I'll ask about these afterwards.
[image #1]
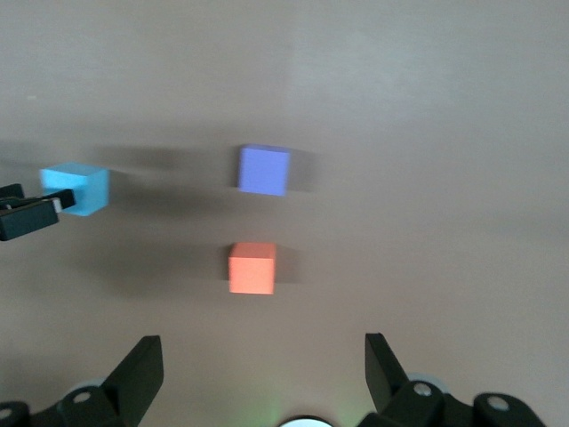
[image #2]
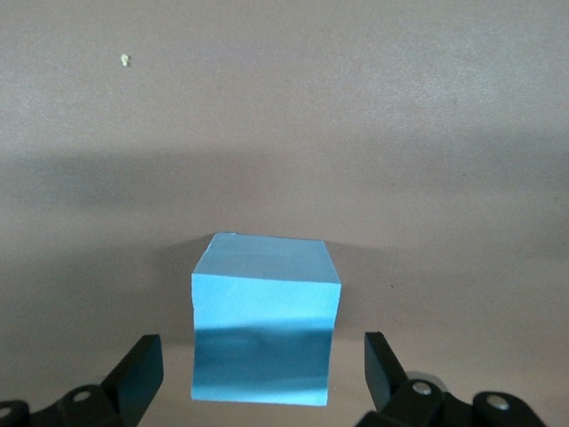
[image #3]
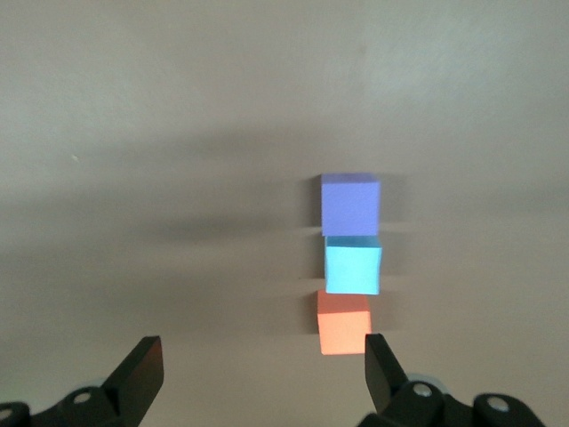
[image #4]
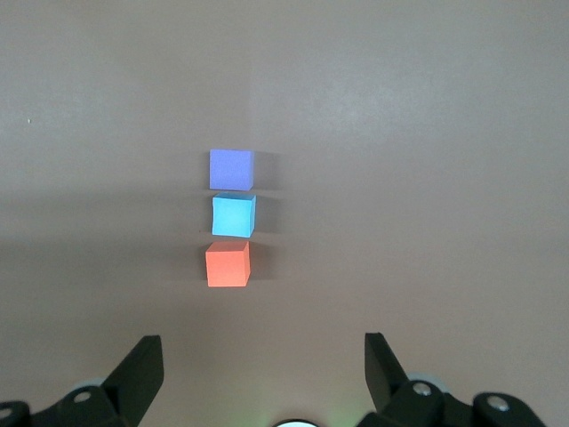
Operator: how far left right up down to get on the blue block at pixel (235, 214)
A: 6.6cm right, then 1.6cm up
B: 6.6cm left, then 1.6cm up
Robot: B
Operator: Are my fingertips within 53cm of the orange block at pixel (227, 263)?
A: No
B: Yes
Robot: B
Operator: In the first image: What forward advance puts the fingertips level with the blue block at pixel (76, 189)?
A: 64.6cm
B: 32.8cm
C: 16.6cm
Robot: B
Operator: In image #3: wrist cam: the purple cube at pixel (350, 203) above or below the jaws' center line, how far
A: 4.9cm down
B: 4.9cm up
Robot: B
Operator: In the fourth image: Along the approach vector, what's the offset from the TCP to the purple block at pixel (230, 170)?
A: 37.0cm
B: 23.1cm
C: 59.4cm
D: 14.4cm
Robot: A
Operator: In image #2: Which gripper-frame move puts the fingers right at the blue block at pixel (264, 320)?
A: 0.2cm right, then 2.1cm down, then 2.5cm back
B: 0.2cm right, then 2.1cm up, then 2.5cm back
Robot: B
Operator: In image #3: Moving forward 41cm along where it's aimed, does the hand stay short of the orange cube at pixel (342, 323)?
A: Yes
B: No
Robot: B
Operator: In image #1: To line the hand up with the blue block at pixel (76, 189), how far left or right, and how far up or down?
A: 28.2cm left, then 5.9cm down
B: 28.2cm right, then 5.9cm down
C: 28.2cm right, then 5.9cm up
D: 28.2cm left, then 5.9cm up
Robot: D
